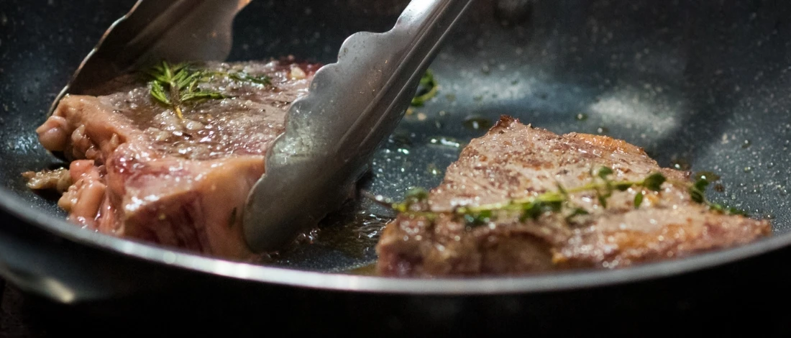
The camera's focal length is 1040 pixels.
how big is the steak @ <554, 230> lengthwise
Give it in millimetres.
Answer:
Probably 140 mm.
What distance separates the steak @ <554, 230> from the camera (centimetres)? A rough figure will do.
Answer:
Around 38 cm.
